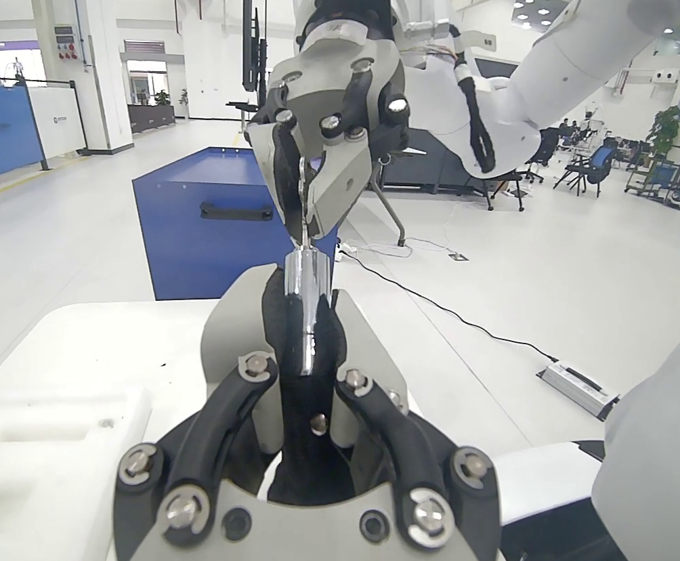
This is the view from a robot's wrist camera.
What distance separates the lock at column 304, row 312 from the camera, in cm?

~12.0 cm

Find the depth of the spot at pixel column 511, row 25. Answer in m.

~6.194 m

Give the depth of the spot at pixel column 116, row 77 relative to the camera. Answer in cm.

~491.3 cm

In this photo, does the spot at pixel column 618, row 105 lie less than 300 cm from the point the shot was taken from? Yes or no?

no

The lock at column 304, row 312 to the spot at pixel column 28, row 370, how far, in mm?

~532 mm

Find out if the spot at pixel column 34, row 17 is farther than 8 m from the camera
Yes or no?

no

